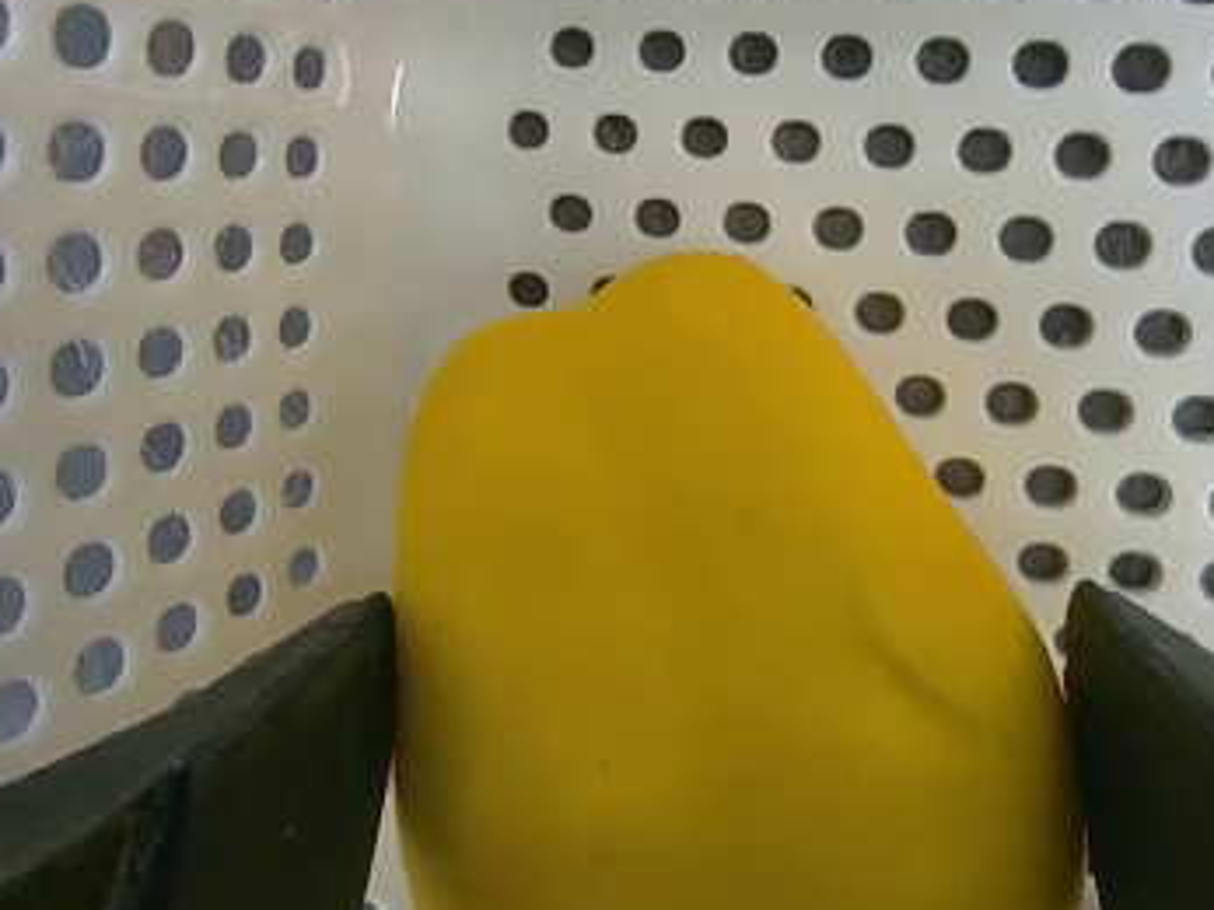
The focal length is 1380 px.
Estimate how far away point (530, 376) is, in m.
0.144
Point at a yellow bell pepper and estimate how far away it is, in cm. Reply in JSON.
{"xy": [711, 771], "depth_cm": 13.4}
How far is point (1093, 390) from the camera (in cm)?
17.5
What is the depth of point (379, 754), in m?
0.137
